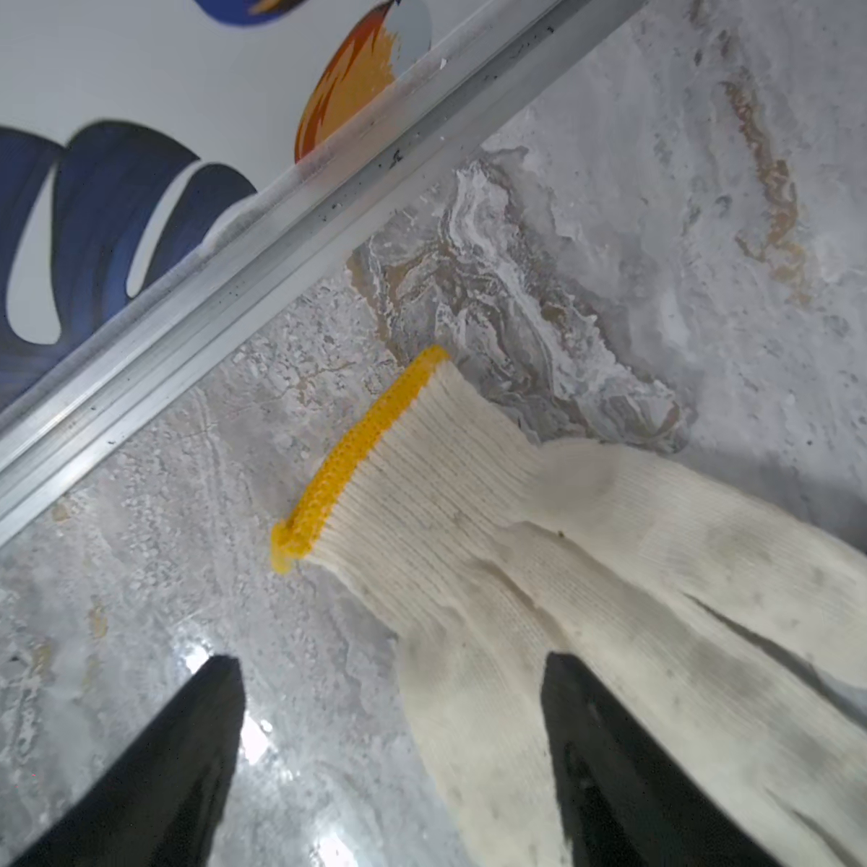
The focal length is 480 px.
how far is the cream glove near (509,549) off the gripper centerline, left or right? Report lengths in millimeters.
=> The horizontal offset in the image from the tool tip to the cream glove near (509,549) is 35 millimetres right.
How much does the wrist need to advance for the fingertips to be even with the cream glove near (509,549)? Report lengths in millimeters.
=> For the fingertips to be even with the cream glove near (509,549), the arm must advance 52 millimetres.
